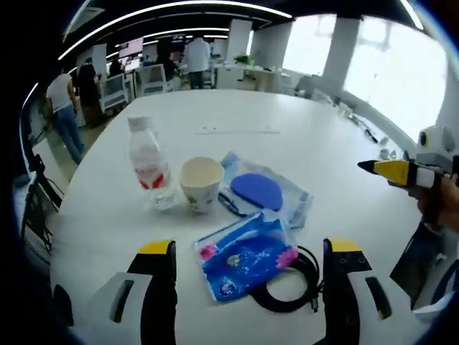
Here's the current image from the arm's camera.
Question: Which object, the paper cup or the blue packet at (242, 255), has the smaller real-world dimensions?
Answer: the paper cup

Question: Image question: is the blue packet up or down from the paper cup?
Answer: down

